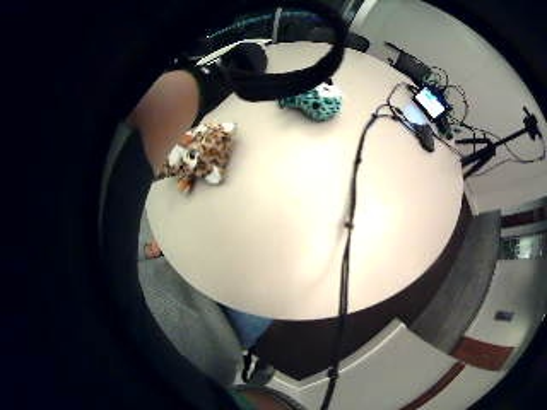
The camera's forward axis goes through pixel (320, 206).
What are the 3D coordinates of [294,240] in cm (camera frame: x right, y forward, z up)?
(-3.6, 19.3, -4.7)

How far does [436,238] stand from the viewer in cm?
22.1

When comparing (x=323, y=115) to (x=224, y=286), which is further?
(x=323, y=115)

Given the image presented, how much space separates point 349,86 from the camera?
0.290 m

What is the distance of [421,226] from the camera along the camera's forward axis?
222 mm

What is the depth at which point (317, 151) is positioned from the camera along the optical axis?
228 millimetres

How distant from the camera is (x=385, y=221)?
216 mm

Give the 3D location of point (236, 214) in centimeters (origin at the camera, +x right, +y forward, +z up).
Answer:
(-12.9, 19.1, -1.2)

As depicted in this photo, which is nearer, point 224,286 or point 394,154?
point 224,286

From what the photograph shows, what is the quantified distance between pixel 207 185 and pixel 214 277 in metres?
0.158

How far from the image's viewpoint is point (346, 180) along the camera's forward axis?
22.2 cm

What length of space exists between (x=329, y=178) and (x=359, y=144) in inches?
3.72

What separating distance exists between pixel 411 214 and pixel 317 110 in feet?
0.861

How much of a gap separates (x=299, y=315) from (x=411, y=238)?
225mm

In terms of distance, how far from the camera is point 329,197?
0.696 ft

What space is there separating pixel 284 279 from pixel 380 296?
0.513ft

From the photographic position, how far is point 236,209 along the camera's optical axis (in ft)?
0.632

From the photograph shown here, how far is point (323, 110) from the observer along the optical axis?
227 millimetres

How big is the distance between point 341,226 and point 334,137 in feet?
0.529

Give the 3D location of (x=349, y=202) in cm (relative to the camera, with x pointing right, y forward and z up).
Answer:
(4.5, 21.6, 0.7)
